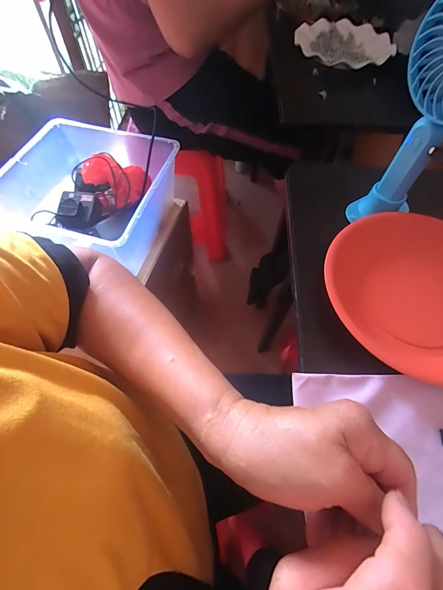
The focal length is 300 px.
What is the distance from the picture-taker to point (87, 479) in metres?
0.158

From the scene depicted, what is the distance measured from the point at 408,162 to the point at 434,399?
0.764 ft

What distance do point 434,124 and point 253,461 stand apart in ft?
1.049

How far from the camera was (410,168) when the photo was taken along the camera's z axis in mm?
303

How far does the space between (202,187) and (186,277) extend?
1.050 ft

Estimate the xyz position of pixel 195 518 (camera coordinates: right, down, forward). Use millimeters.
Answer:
(-23, 201, 266)

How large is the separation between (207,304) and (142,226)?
0.733 metres

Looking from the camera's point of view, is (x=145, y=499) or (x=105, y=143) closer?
(x=145, y=499)

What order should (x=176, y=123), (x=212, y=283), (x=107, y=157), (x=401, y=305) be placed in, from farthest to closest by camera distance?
(x=212, y=283), (x=176, y=123), (x=107, y=157), (x=401, y=305)

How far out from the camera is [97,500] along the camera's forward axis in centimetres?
16.0

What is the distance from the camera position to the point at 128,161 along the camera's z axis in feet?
2.235

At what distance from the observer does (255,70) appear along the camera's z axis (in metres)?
1.089

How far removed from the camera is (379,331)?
0.920 feet

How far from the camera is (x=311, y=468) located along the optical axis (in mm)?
156

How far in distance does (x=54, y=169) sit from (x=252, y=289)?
0.623 metres

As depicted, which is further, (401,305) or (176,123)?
(176,123)

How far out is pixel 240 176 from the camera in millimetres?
1475

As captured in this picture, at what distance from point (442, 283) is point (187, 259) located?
64.5 centimetres

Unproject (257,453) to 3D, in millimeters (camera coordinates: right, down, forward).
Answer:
(20, 89, 166)

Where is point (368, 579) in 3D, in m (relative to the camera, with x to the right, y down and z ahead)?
(0.062, 0.120, 0.125)

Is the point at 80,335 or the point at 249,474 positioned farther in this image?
the point at 80,335

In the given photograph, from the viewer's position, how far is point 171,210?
2.317 ft

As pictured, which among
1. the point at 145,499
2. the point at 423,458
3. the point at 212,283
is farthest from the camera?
the point at 212,283
